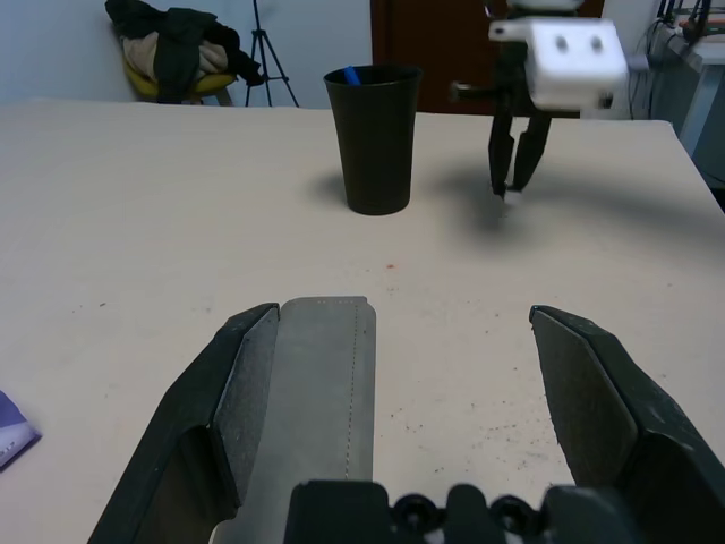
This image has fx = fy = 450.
Does the camera see the spot at (129,207) from a shorter distance than the case at (323,387)? True or false?
false
Does the camera see the spot at (37,413) from a shorter distance than the spot at (361,428)? True or false?
false
Does the camera see the spot at (125,209) from a shorter distance than the spot at (642,292)? True or false?
false
Does the camera see the spot at (23,279) from a shorter distance than the spot at (97,350)? True or false?
false
Please compute the straight-line distance between the spot at (129,207) and the case at (323,387).
About 0.350 m.
